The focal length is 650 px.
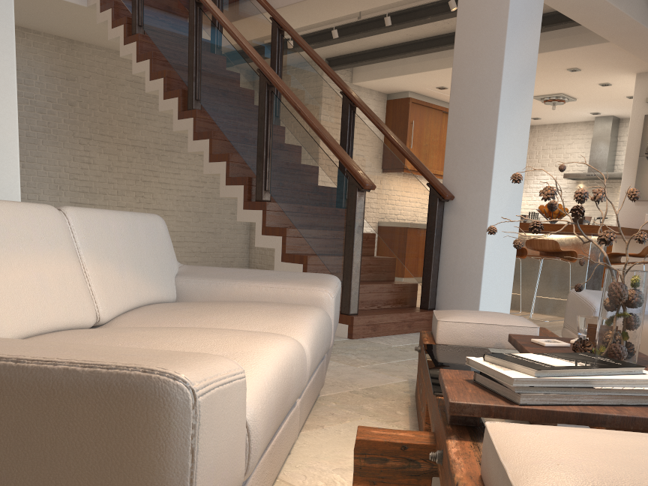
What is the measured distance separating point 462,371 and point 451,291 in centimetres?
350

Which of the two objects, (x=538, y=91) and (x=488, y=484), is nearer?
(x=488, y=484)

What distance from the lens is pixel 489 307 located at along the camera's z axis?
16.4ft

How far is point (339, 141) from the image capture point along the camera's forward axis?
596cm

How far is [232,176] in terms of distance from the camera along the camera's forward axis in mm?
5558

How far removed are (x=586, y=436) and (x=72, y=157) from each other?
28.3ft

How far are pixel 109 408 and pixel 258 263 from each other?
966 cm

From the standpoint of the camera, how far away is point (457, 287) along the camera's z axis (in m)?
5.05

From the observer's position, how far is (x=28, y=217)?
73.6 inches

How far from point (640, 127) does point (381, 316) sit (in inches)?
209

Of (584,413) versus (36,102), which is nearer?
(584,413)

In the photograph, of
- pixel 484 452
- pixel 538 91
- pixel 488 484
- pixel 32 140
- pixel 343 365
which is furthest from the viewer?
pixel 538 91

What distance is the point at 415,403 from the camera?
9.16 feet

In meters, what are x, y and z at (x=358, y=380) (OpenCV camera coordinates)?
(0.17, 0.68, 3.19)

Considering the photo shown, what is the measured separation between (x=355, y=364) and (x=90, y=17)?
19.2 feet

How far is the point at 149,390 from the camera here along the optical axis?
0.88m

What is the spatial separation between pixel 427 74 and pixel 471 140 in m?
4.30

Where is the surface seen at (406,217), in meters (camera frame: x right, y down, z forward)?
(0.66, -0.20, 5.38)

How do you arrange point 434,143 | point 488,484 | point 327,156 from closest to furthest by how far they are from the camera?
point 488,484 → point 327,156 → point 434,143

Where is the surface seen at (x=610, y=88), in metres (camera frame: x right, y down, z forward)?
(3.84, -2.03, 9.21)

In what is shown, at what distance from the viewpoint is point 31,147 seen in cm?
838

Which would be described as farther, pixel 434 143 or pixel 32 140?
pixel 434 143

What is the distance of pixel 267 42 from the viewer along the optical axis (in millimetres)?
6717
